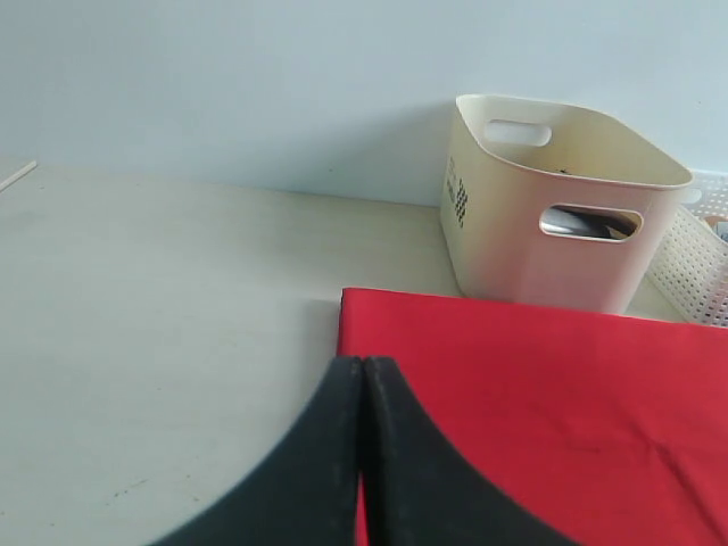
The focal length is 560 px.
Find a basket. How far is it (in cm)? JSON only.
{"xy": [512, 262], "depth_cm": 47.3}
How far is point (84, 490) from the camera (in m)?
0.310
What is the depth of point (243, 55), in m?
0.604
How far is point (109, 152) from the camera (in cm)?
66.6
